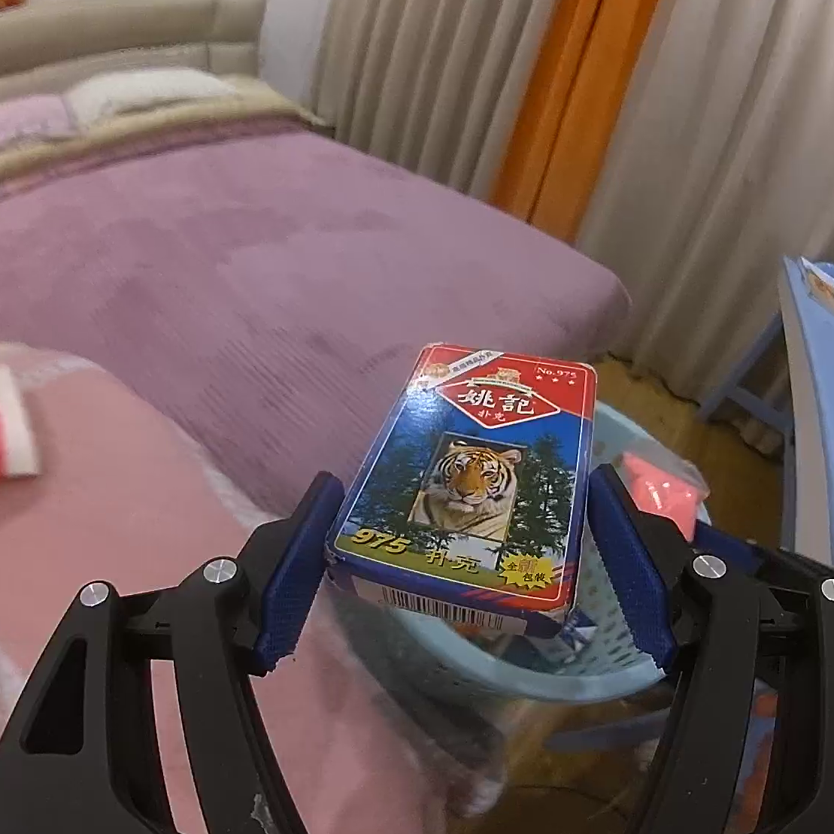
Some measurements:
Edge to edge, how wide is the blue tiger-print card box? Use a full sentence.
The real-world width of the blue tiger-print card box is close to 57 mm.
